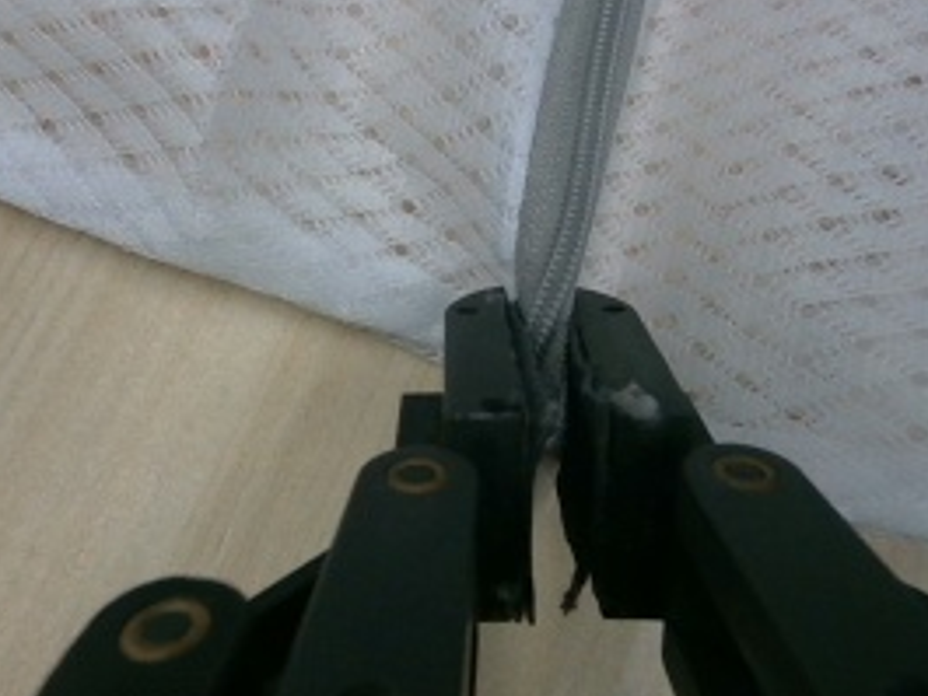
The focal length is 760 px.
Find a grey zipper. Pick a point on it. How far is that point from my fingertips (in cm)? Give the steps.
Where the fingertips would meet: at (537, 351), depth ≈ 11.4 cm
Grey zipper: at (593, 47), depth ≈ 11.7 cm
Ahead = object depth − fingertip depth = 11.7 − 11.4 = 0.3 cm
Right of the fingertips ≈ 0.9 cm
Down from the fingertips ≈ -4.7 cm
Straight-line distance = √(ahead² + right² + down²) = √(0.3² + 0.9² + (-4.7)²) = 4.8 cm
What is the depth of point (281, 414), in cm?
11.8
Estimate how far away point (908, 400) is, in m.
0.125
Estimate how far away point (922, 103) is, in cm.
13.7
